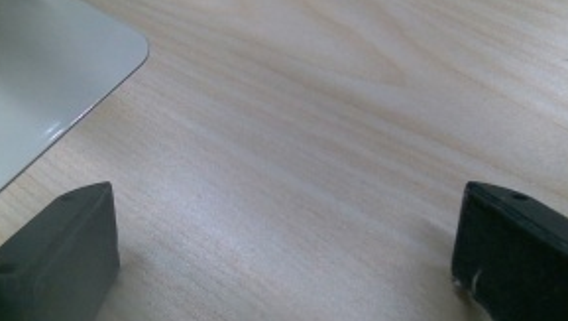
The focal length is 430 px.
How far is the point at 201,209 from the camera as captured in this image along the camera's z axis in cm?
10.9

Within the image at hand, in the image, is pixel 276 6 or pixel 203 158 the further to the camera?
pixel 276 6

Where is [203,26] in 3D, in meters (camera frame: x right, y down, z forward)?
(-0.027, -0.045, 0.143)

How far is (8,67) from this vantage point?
12.8 centimetres

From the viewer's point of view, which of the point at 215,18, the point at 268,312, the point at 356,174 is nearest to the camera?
the point at 268,312

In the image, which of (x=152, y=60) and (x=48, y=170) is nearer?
(x=48, y=170)

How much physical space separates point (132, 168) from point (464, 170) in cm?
9.0

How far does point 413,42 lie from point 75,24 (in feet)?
0.37

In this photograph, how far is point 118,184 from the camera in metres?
0.11

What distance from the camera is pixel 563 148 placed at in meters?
0.13

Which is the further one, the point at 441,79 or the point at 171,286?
the point at 441,79

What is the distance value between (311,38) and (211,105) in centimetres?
4.2

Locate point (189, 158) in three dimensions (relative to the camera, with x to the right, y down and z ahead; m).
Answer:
(-0.026, 0.000, 0.116)

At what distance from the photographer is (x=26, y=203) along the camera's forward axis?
10.6 cm

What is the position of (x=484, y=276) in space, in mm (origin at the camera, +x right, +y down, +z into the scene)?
(37, 21, 81)

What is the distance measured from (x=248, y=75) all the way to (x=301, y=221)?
0.165 feet

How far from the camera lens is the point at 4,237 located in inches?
3.94

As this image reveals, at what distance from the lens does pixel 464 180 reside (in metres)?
0.12

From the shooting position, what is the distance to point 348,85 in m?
0.13

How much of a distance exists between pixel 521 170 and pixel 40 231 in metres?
0.12

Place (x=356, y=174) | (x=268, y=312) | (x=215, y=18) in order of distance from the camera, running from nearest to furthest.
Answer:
(x=268, y=312) → (x=356, y=174) → (x=215, y=18)

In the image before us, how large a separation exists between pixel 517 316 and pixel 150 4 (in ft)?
0.45

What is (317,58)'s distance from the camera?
0.454 ft
